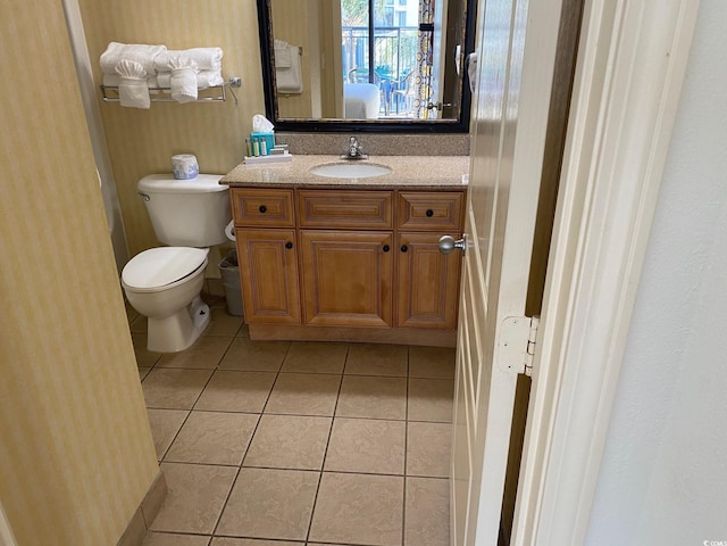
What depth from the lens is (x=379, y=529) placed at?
168cm

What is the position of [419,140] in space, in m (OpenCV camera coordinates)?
(0.28, -0.65, 2.63)

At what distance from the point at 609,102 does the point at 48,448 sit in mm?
1320

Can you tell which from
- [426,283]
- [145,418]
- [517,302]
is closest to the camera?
[517,302]

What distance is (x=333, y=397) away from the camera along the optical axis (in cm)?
230

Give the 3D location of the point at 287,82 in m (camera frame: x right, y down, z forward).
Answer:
(-0.37, -0.93, 2.62)

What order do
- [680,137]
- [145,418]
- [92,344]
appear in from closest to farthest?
1. [680,137]
2. [92,344]
3. [145,418]

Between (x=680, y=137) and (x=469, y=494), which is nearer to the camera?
(x=680, y=137)

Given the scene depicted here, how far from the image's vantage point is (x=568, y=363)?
631 mm

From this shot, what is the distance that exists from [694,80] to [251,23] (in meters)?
2.40

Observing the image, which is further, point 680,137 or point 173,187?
point 173,187

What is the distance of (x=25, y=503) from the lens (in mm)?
1150

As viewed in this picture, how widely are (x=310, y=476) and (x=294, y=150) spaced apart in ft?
5.20

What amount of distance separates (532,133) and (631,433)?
0.39 metres

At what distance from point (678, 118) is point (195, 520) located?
1.74 meters

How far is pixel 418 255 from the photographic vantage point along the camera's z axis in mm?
2354

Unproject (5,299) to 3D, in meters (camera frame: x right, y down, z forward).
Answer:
(-0.72, 0.05, 1.08)

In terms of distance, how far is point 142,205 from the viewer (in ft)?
9.64

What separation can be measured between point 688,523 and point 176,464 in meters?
1.75

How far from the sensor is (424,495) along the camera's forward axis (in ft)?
5.90

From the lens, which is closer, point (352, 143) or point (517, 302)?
point (517, 302)

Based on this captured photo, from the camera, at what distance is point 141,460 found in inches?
64.8

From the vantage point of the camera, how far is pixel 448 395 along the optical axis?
7.55ft
